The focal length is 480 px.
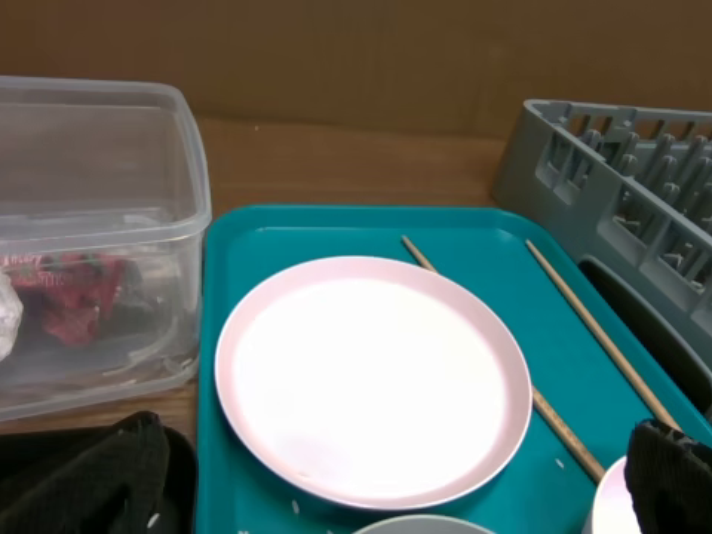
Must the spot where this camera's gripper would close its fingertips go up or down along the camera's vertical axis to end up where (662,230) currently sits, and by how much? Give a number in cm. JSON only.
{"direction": "up", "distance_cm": 6.0}

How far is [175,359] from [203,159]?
4.43 inches

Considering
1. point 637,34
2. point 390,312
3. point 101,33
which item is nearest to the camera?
point 390,312

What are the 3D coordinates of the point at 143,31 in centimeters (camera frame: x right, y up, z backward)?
(-21.5, 23.9, -50.8)

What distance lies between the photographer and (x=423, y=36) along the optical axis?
0.550 meters

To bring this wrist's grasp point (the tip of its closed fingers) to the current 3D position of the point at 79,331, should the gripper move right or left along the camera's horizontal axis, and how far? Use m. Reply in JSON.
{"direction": "left", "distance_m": 0.143}

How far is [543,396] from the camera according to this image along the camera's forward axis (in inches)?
11.87

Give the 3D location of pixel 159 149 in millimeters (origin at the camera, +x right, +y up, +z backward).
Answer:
(-140, 85, -359)

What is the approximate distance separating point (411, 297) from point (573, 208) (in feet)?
0.581

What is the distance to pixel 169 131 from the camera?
1.125 feet

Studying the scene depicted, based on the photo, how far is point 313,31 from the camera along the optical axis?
1.739 feet

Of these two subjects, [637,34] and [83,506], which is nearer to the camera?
[83,506]

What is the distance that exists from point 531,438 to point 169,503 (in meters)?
0.194

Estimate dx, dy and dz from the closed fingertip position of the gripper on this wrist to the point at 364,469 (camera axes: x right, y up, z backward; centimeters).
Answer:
(-0.3, -7.0, -15.1)

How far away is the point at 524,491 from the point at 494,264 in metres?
0.204

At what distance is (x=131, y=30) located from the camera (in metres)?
0.506

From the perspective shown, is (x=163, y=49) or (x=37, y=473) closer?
(x=37, y=473)

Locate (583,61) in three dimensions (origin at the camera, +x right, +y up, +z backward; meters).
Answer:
(0.296, 0.267, -0.599)

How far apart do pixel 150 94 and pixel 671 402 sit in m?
0.407

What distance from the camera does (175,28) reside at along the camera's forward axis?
1.673 ft

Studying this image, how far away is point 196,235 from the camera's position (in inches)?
9.01

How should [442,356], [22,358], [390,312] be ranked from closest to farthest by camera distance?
[22,358] → [442,356] → [390,312]

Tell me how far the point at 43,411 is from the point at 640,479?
0.897ft

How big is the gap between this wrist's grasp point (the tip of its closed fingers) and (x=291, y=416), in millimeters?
182

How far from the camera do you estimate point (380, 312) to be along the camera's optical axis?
337 millimetres

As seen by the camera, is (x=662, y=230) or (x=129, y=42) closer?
(x=662, y=230)

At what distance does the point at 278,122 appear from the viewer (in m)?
0.584
